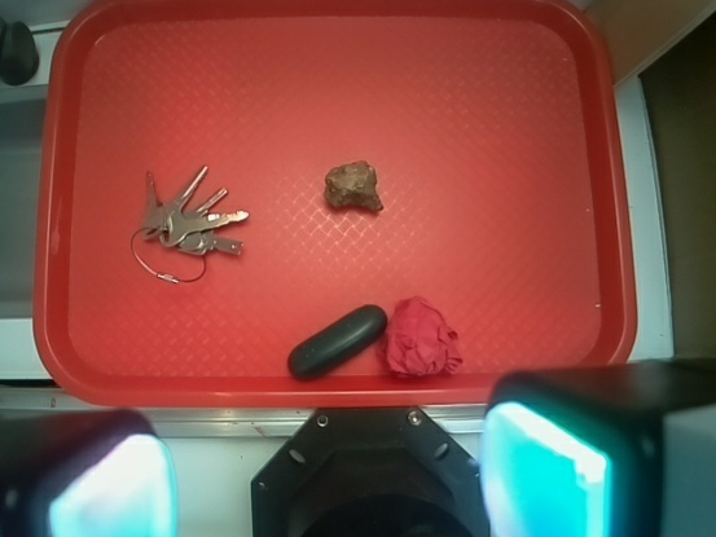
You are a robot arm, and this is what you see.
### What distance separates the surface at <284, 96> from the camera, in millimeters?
Looks like 307 mm.

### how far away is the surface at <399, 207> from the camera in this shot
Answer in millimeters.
The depth is 302 mm.

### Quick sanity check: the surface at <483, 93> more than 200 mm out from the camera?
yes

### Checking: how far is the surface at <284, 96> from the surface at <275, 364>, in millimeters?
About 190 mm, straight-line.

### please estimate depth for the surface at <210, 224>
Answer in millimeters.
It's roughly 287 mm from the lens.

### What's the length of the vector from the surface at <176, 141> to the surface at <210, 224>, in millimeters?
Close to 68 mm.

